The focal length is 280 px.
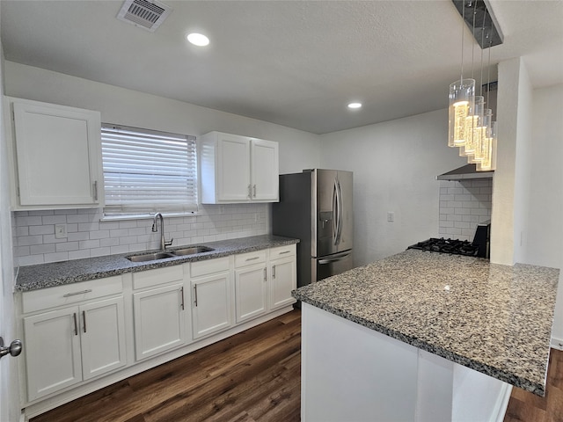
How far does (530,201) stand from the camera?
8.67 feet

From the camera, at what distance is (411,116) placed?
3459 millimetres

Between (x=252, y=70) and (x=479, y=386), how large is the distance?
2.41 m

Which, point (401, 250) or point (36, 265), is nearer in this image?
point (36, 265)

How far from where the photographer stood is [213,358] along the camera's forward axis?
8.11 ft

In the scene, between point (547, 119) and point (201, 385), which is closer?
point (201, 385)

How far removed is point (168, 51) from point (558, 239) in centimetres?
361

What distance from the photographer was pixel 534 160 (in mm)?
2621

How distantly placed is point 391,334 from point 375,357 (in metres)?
0.20

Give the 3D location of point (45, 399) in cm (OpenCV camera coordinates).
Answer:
(-158, 126, 187)

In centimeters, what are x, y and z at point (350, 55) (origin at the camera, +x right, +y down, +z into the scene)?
(48, -108, 194)

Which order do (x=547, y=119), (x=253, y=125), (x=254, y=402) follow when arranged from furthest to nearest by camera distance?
(x=253, y=125) > (x=547, y=119) > (x=254, y=402)

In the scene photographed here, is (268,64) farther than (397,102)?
No

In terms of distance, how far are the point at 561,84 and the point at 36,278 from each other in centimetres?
444

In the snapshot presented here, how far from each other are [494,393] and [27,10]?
3.35 meters

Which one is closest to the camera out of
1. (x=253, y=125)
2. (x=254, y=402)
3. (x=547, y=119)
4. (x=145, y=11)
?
(x=145, y=11)

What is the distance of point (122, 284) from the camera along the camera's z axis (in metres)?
2.10

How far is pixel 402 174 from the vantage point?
3.59m

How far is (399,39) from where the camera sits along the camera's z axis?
1.74 metres

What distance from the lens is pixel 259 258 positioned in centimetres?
303

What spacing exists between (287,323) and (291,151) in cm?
236

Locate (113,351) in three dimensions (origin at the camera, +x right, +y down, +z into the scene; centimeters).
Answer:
(-125, 105, 209)

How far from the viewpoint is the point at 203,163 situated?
3.04 m
